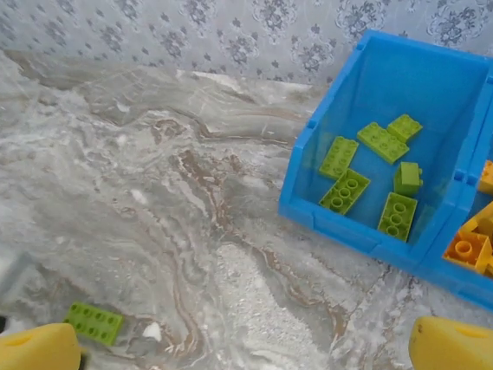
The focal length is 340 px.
Operator: Along the gripper's pointing axis, does a displacement of 50 cm bring the fingertips beyond the plane level with the larger green brick seen at (97, 324)? (Y/N)
Robot: Y.
Operator: To put the lime brick seen at (341, 151) where the larger green brick seen at (97, 324) is, should it go right or left in the photo?
Robot: Left.
Operator: The lime-green brick seen at (349, 186) is where the larger green brick seen at (97, 324) has to end up. Which way does it move, left or right?
Robot: Right.
